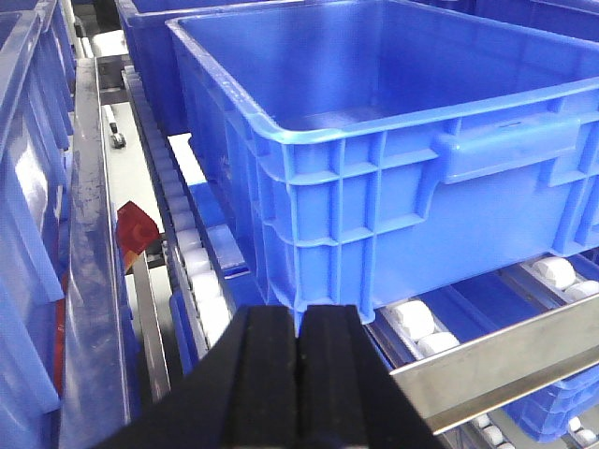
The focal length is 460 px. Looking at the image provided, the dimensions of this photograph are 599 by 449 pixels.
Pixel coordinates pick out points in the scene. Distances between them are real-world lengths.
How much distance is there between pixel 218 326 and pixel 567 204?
11.99 inches

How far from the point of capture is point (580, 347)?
1.262ft

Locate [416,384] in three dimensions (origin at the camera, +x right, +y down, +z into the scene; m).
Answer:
(0.084, 0.121, 0.318)

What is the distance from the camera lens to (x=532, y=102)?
300 millimetres

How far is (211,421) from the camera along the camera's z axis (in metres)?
0.070

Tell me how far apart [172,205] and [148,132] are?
198 mm

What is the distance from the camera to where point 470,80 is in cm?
53.3

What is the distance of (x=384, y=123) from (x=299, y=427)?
21.9 cm

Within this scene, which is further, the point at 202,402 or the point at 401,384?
the point at 401,384

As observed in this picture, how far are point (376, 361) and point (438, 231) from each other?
273mm

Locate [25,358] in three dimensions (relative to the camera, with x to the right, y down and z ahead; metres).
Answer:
(-0.143, 0.083, 0.254)

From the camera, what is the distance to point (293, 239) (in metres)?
0.301

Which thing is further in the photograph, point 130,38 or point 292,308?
point 130,38

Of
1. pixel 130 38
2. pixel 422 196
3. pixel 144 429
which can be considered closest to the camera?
pixel 144 429

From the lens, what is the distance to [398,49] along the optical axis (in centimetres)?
65.4

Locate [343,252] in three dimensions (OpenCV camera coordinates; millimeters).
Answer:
(36, 31, 316)

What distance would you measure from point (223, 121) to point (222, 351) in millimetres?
324

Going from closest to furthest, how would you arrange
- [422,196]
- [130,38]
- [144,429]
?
[144,429] → [422,196] → [130,38]

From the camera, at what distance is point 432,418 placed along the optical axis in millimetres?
350

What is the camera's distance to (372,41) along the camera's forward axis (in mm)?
692

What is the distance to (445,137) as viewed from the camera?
295mm

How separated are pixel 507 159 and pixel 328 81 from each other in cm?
43.0

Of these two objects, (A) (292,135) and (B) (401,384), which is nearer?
(A) (292,135)
